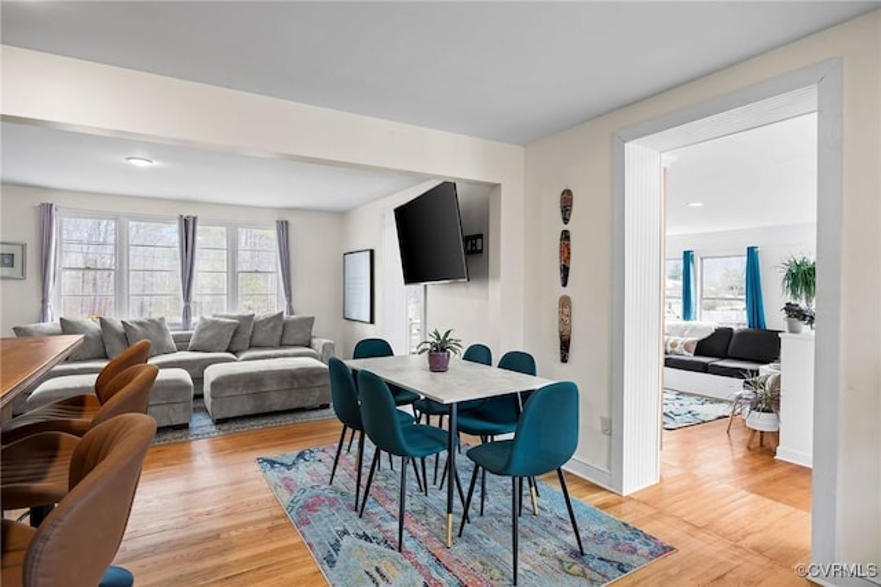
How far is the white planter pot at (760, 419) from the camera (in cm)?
395.3
